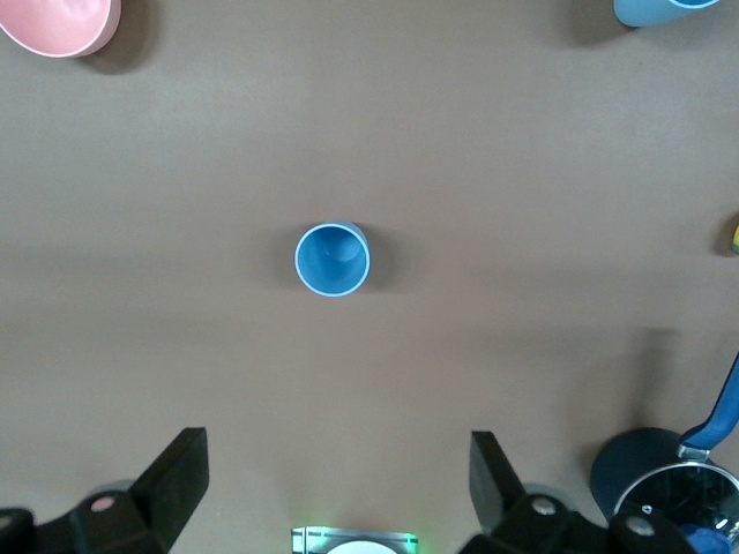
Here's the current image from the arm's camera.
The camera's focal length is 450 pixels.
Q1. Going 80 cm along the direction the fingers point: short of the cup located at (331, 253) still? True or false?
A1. False.

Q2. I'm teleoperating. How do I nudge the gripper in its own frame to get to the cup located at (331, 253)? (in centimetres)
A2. Left by 3.7 cm, up by 4.4 cm, forward by 41.9 cm.

